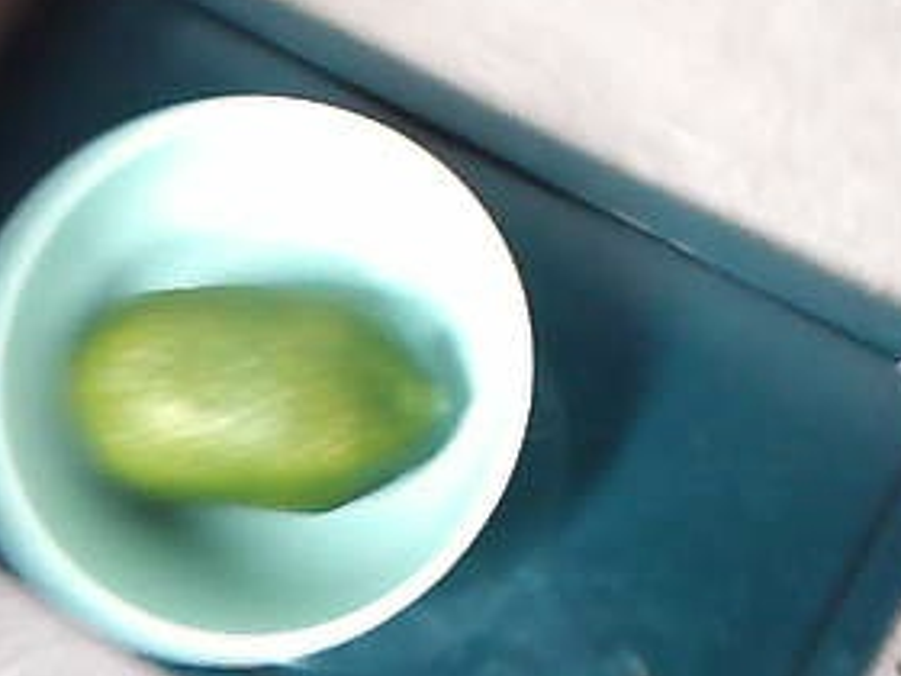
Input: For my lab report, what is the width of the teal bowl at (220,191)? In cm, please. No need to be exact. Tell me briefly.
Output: The physical width of the teal bowl at (220,191) comes out to 12cm.
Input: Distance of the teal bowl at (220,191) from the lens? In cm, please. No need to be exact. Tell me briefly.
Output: The camera sees the teal bowl at (220,191) at a depth of 33cm.
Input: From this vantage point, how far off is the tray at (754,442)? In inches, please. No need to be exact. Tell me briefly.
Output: The camera sees the tray at (754,442) at a depth of 13in.
